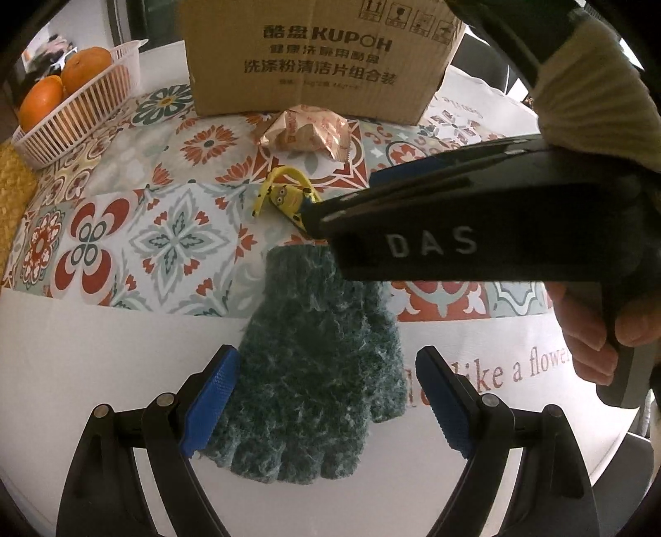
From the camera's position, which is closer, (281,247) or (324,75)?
(281,247)

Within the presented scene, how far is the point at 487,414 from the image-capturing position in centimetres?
6.2

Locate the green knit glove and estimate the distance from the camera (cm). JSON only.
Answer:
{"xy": [314, 380], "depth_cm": 11.2}

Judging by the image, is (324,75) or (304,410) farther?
(324,75)

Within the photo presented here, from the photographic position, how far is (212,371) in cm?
8.9

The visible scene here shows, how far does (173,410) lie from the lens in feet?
0.21

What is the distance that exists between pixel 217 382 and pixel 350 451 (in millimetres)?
73

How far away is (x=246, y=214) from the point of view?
165mm

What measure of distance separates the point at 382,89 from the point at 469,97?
11.95 inches

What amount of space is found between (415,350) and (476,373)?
2.19 inches

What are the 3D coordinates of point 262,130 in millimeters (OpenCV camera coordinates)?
(-60, -137, 197)

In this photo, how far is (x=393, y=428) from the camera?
0.434ft

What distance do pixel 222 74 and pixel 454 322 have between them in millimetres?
275

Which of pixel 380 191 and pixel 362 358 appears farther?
pixel 362 358

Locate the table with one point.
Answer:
[103,351]

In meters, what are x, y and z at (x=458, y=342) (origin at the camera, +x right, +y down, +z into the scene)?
(0.091, 0.043, 0.157)

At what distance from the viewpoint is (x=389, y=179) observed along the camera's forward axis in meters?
0.15

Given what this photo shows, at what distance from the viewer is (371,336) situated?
119mm

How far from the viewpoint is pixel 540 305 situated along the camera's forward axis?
7.25 inches
